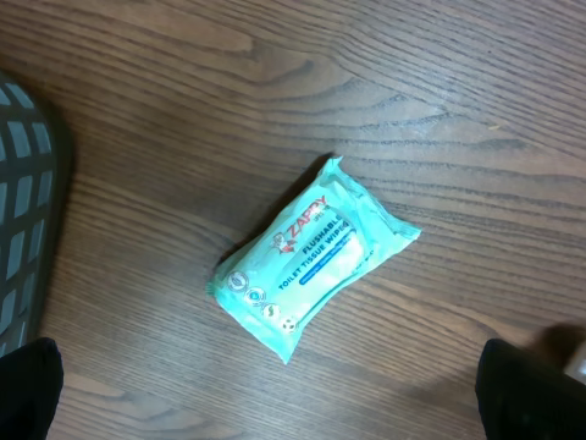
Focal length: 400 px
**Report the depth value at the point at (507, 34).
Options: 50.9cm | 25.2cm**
25.2cm

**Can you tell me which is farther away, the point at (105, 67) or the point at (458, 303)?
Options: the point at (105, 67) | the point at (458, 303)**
the point at (458, 303)

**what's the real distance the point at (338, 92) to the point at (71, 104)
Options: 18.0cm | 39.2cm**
18.0cm

